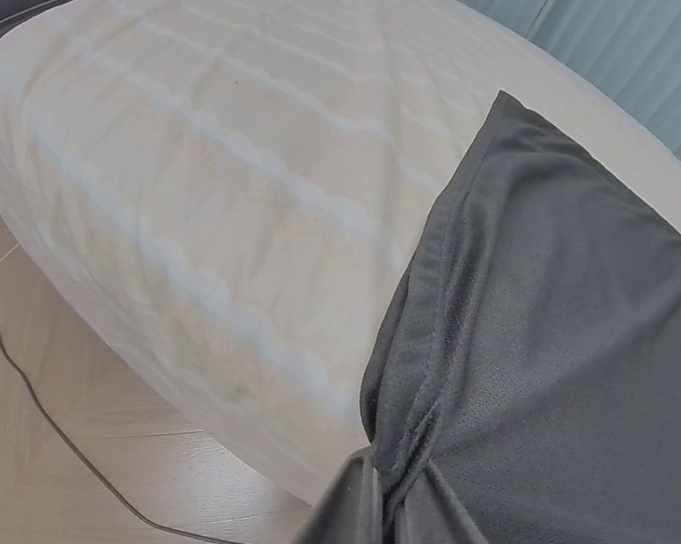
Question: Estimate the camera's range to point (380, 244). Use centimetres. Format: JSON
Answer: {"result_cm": 16.6}

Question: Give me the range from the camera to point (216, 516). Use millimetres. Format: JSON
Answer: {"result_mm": 387}

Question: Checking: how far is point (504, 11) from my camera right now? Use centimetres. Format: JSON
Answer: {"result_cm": 112.8}

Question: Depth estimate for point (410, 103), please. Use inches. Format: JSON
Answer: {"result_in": 10.7}

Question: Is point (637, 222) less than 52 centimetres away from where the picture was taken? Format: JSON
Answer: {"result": true}

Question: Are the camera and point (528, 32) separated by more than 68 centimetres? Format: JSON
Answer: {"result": true}

